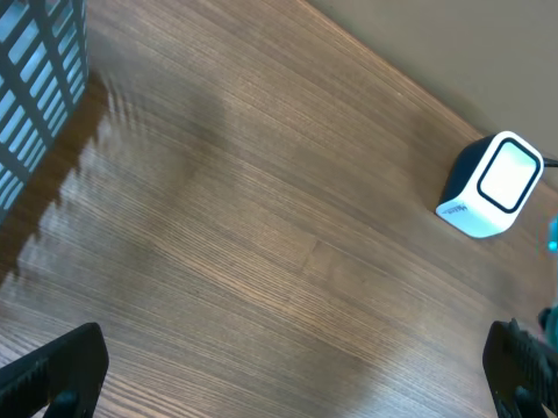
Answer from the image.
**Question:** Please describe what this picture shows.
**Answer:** The picture shows a wooden surface with a slotted grey plastic container at the upper left, a small white and dark boxy device at the upper right, and black gripper fingers at the lower corners.

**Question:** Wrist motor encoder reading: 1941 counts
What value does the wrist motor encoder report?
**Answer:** 1941 counts

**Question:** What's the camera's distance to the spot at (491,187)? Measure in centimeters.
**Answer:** approximately 46.5 cm

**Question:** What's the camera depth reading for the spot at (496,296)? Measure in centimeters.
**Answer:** approximately 52.4 cm

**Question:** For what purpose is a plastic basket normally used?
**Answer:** It is normally used for holding, storing or carrying items.

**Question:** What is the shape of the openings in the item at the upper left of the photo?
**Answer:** Rectangular slots

